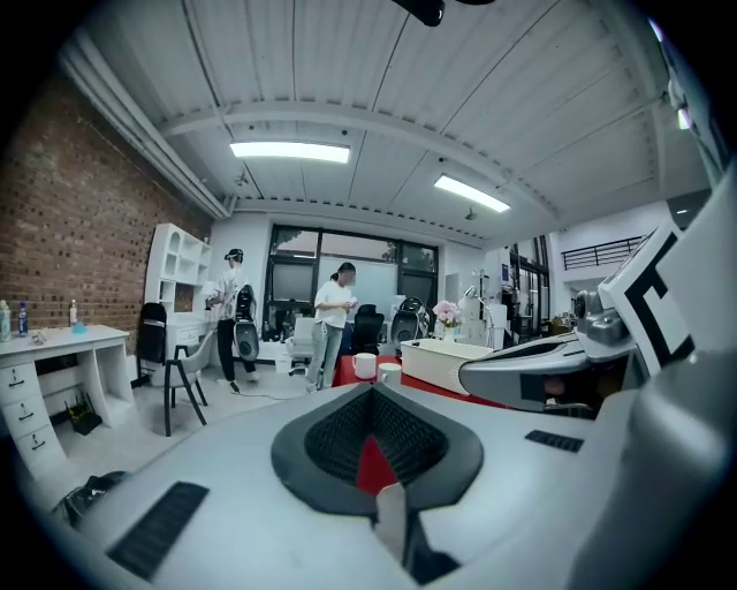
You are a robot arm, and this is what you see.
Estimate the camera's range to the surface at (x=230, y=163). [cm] The surface at (x=230, y=163) sits about 165.2 cm away.
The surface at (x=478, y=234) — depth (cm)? Roughly 352.9 cm from the viewpoint.
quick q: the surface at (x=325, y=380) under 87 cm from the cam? No
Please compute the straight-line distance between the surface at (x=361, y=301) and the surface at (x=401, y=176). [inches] ~88.8 in
